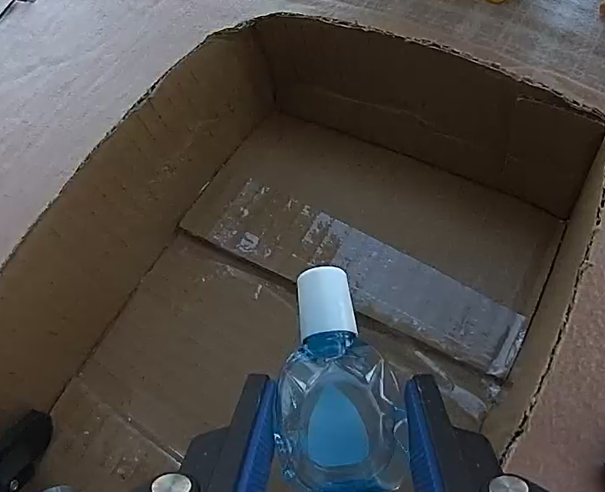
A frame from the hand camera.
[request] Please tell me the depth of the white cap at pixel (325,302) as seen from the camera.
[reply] Looks like 122 millimeters.
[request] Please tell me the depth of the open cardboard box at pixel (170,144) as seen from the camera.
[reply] Looks like 213 millimeters.
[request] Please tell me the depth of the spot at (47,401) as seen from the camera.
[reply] Looks like 196 millimeters.
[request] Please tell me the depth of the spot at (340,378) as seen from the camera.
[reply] Looks like 112 millimeters.
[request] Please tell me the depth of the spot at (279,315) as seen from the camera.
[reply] Looks like 201 millimeters.
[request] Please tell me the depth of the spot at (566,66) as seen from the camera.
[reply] Looks like 254 millimeters.
